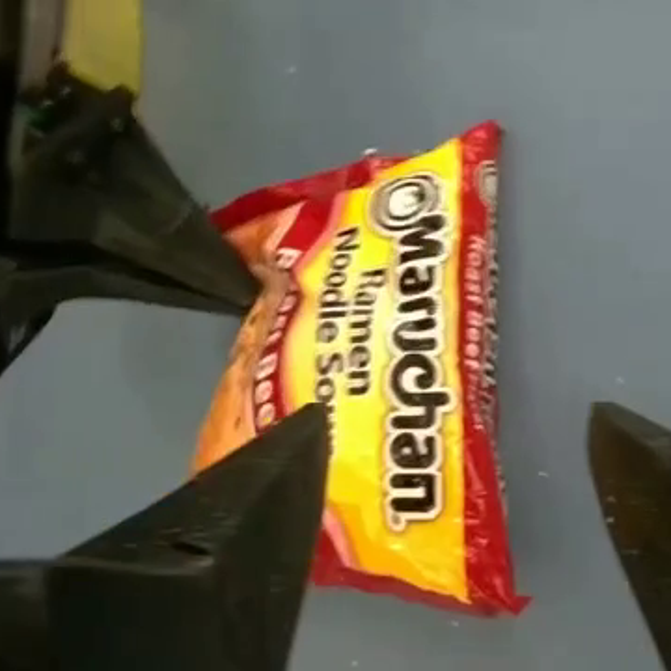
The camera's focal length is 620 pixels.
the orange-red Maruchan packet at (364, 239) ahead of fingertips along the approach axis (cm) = 8.5
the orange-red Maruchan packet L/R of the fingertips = left
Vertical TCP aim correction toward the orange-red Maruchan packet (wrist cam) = up
